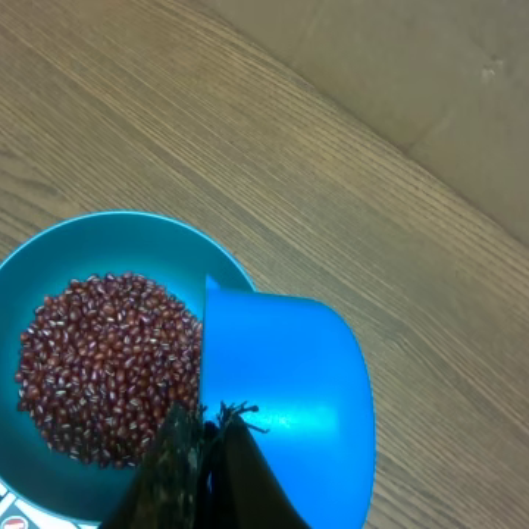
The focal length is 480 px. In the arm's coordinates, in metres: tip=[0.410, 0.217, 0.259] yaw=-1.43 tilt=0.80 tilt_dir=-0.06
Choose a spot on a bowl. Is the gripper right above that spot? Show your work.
Bowl: at (110, 241)
Going straight down, the gripper lands at: (148, 437)
Error right in the picture ≈ -0.031 m
Error up in the picture ≈ 0.116 m
Picture right, in the arm's axes = (cos(yaw), sin(yaw)) = (cos(-1.43), sin(-1.43)) = (0.140, -0.990)
Picture up, in the arm's axes = (-sin(yaw), cos(yaw)) = (0.990, 0.140)
Move = error right × picture right + error up × picture up = -0.031 × (0.140, -0.990) + 0.116 × (0.990, 0.140) = (0.111, 0.047) m
New position = tip + move = (0.410, 0.217) + (0.111, 0.047) = (0.521, 0.264) m
Length of the move = √(0.111² + 0.047²) = 0.121 m
Lined up (within 0.02 m)? 0.121 ≥ 0.02, so no
